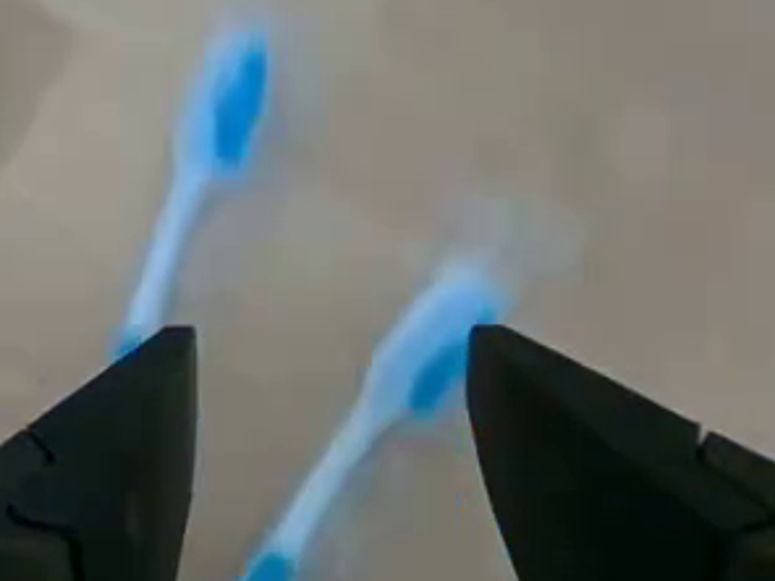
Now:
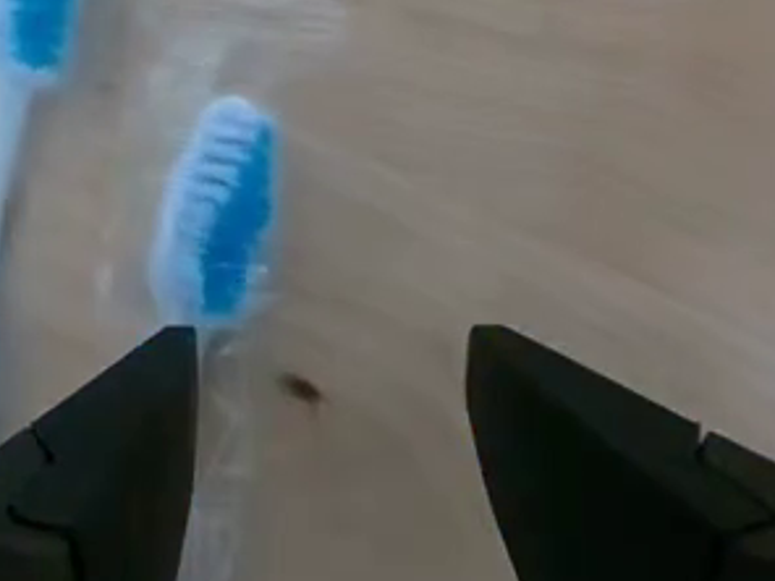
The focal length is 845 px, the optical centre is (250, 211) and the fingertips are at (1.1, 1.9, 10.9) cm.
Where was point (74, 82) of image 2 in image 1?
[239, 175]
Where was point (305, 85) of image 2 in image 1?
[397, 196]
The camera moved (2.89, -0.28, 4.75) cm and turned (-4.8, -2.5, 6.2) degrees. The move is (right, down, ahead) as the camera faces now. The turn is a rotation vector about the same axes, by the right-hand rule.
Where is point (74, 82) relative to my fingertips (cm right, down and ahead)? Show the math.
Match in image 1: (239, 175)
Lens distortion: small
Corrected for the turn = (239, 175) rotated by (4.8, 2.5, -6.2) degrees = (268, 103)
Shift in x = 268 - 74 = 194 px
Pixels from centre = 268 - 250 = 18 px
Depth = (focal length × move right - pixels from centre × move ahead) / shift = (845 × 2.89 - 18 × 4.75) / 194 = (2442.05 - 85.5) / 194 = 2356.55 / 194 = 12.1 cm
Right of the camera = (x - centre x) × depth / focal length = (74 - 250) × 12.1 / 845 = -2.5 cm
Down from the camera = (y - centre y) × depth / focal length = (82 - 211) × 12.1 / 845 = -1.8 cm
Offset = (right, down, depth) - fingertips = (-2.5, -1.8, 12.1) - (1.1, 1.9, 10.9) = (-3.6, -3.7, 1.2) cm
Would the fingertips close on that exact spot? no
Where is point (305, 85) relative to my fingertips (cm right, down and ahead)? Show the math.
Match in image 1: (397, 196)
Lens distortion: small
Corrected for the turn = (397, 196) rotated by (4.8, 2.5, -6.2) degrees = (430, 107)
Shift in x = 430 - 305 = 125 px
Pixels from centre = 430 - 250 = 180 px
Depth = (focal length × move right - pixels from centre × move ahead) / shift = (845 × 2.89 - 180 × 4.75) / 125 = (2442.05 - 855) / 125 = 1587.05 / 125 = 12.7 cm
Right of the camera = (x - centre x) × depth / focal length = (305 - 250) × 12.7 / 845 = 0.8 cm
Down from the camera = (y - centre y) × depth / focal length = (85 - 211) × 12.7 / 845 = -1.9 cm
Offset = (right, down, depth) - fingertips = (0.8, -1.9, 12.7) - (1.1, 1.9, 10.9) = (-0.3, -3.8, 1.8) cm
Would the fingertips close on that exact spot? no
